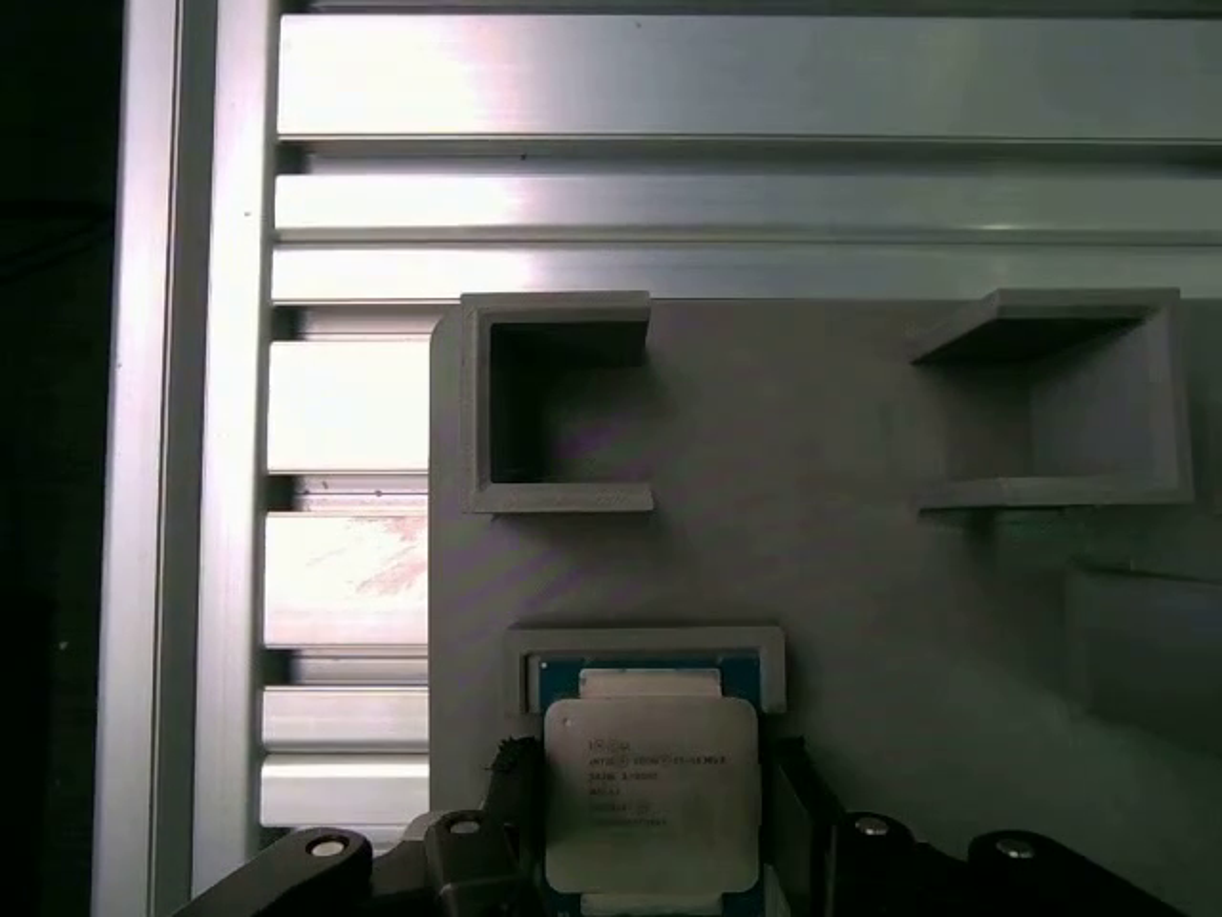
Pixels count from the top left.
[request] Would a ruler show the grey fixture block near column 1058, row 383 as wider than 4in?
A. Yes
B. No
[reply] B
